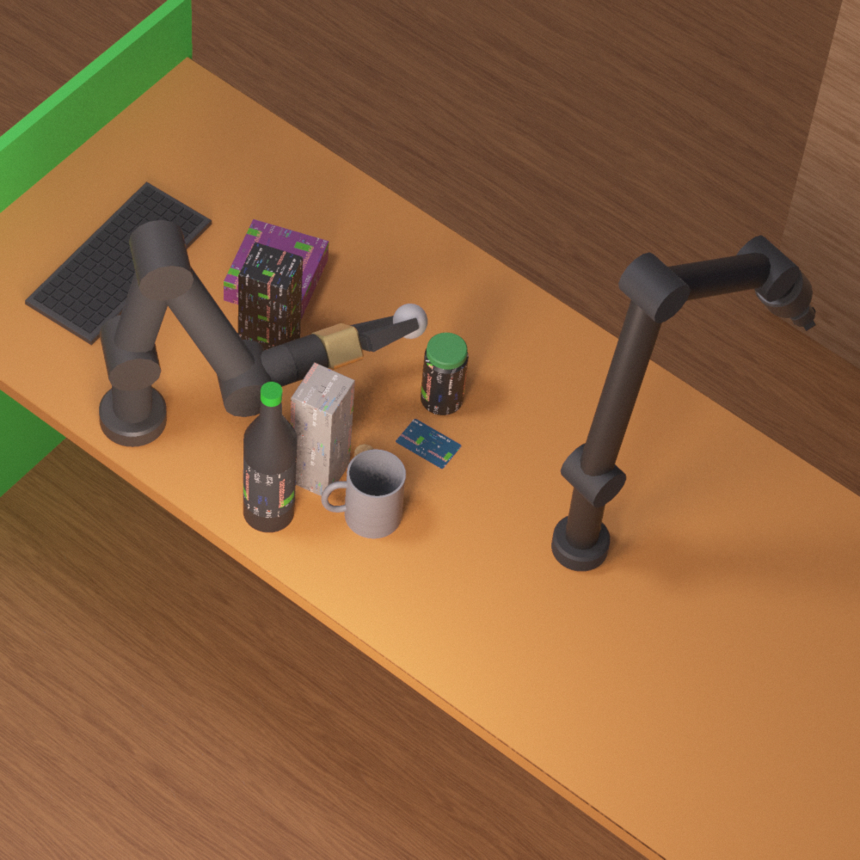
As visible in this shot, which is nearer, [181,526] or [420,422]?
[420,422]

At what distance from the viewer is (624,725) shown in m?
4.01

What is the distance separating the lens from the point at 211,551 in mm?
4994

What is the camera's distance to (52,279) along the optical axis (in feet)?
14.38

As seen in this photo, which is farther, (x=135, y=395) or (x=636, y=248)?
(x=636, y=248)

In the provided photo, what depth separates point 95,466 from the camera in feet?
16.68

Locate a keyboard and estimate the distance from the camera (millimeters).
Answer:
(108, 264), 4407 millimeters

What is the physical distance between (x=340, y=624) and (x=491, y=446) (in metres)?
0.39

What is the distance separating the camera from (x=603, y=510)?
4072 millimetres

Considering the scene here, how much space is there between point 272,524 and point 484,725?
1.439 feet

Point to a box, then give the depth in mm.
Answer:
[270, 296], 4184 mm

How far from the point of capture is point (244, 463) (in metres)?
4.06

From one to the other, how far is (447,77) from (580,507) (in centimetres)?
182.4

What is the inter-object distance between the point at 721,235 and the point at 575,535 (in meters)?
1.51

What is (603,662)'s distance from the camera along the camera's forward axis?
4065 mm

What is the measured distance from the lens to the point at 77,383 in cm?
429.3

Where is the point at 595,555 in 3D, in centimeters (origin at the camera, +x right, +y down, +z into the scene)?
(24.0, 18.3, 412.8)

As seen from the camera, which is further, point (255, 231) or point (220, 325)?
point (255, 231)

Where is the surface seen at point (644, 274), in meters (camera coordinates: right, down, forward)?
(0.279, -0.202, 3.700)
